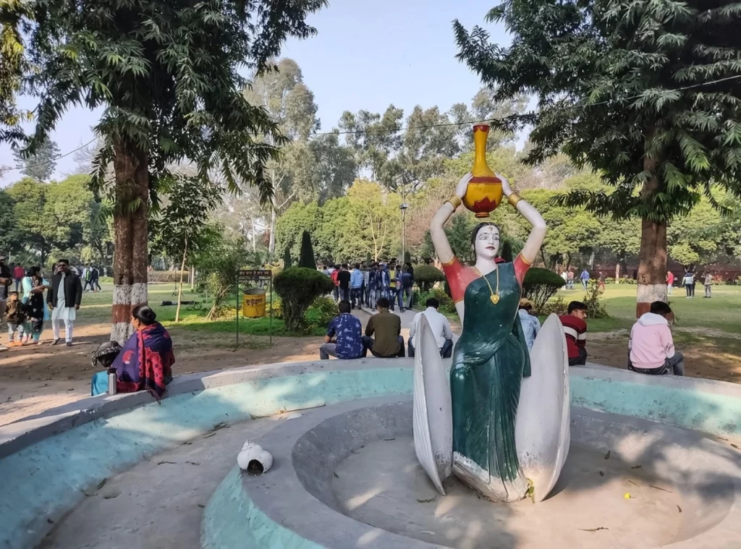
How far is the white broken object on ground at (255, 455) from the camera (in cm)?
309.6
